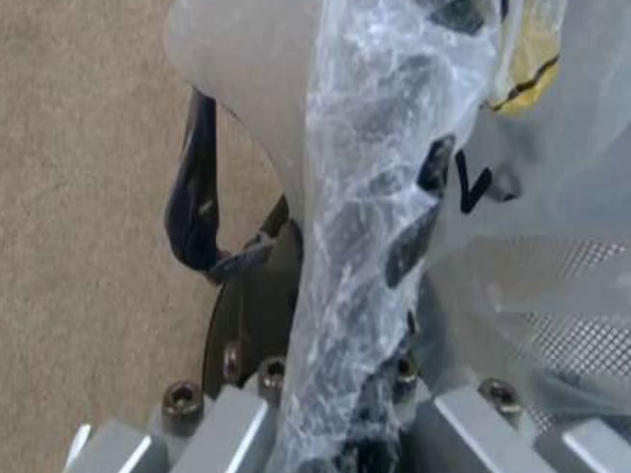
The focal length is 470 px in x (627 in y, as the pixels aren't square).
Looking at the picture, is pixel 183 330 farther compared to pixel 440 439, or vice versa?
pixel 183 330

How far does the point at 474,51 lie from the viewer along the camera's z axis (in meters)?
0.087

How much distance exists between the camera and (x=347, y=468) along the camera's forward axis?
3.55 inches

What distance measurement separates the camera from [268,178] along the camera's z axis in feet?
1.395

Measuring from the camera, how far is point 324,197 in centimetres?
8.7

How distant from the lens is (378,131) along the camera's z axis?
0.086 meters

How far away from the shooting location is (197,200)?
0.152m

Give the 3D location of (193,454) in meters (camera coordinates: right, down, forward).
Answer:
(-0.021, 0.028, 0.077)

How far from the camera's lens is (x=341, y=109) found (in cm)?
8.5

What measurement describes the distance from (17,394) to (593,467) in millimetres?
349

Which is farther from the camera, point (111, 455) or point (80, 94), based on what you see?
point (80, 94)

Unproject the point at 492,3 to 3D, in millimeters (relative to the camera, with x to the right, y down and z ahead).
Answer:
(32, -32, 90)

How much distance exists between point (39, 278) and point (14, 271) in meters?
0.018

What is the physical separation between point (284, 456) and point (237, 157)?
13.77 inches

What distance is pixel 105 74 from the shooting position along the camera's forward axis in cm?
38.4

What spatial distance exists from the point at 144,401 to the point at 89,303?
7.1 centimetres

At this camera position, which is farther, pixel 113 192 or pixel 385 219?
pixel 113 192

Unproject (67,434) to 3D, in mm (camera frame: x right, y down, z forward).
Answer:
(-178, 107, 315)

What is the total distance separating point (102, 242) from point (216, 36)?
27.3 centimetres

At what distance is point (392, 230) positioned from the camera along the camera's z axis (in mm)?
87

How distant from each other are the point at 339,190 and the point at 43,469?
0.320 m
